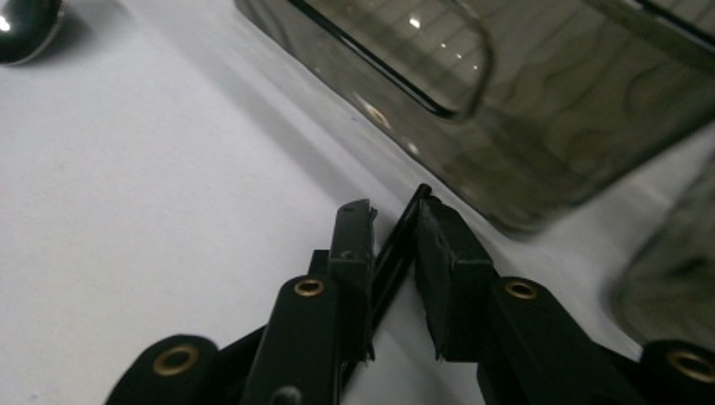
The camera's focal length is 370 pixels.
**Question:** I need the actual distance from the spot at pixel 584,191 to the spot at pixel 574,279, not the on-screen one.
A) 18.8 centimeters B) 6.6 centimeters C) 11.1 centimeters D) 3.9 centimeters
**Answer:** D

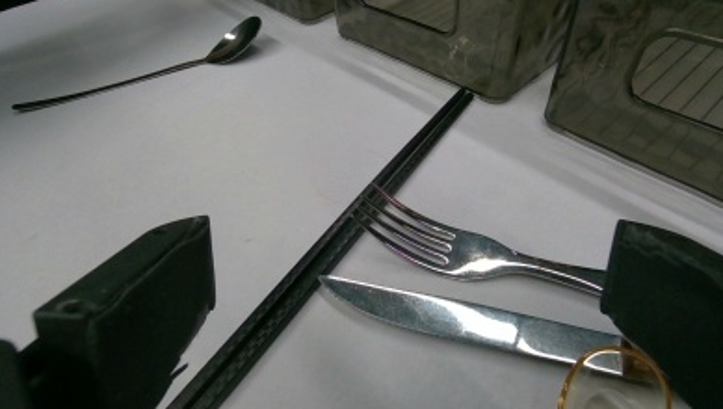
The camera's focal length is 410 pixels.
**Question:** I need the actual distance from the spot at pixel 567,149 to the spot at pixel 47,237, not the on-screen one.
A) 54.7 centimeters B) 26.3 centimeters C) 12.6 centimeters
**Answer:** B

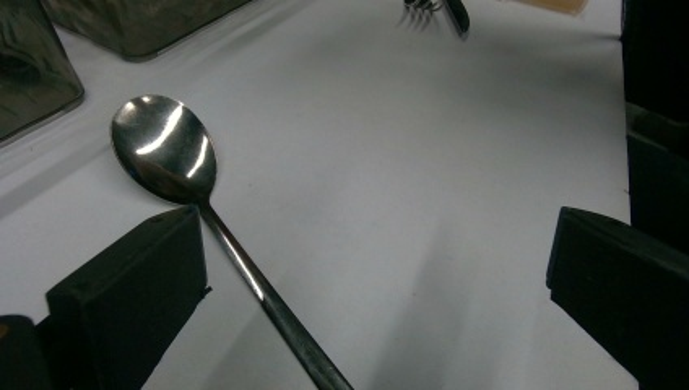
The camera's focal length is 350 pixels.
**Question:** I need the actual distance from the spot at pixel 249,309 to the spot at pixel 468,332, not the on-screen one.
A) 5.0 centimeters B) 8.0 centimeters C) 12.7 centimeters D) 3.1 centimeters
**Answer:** B

